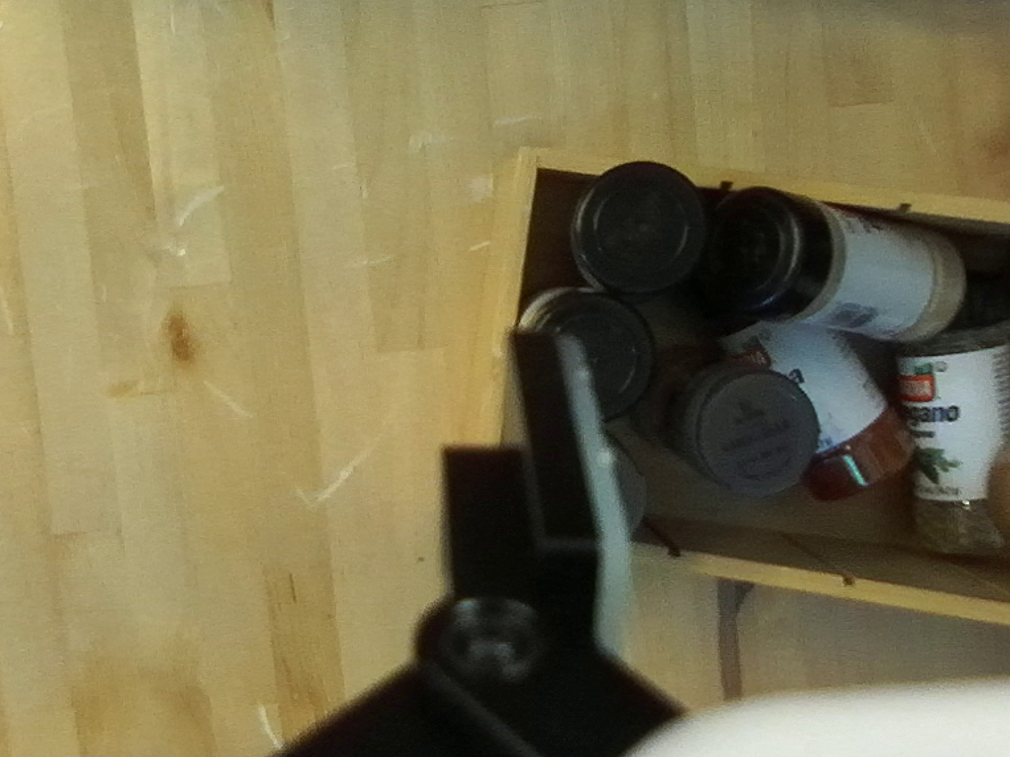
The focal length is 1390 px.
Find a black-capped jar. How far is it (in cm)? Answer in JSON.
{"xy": [808, 262], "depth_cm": 46.6}
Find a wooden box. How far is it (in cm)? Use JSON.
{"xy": [834, 549], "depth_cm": 55.3}
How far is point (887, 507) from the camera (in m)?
0.573
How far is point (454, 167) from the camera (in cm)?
57.4
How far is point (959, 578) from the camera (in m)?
0.526
